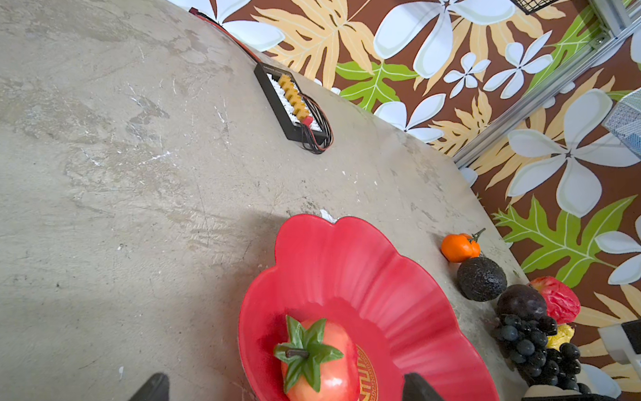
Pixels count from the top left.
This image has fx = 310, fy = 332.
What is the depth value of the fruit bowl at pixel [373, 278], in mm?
327 millimeters
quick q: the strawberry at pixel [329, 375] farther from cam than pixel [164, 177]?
no
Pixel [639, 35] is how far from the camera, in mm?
736 millimeters
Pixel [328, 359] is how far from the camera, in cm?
19.7 centimeters
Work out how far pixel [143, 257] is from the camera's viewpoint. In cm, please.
21.2 centimeters
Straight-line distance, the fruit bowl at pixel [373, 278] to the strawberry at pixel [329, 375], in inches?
5.6 inches
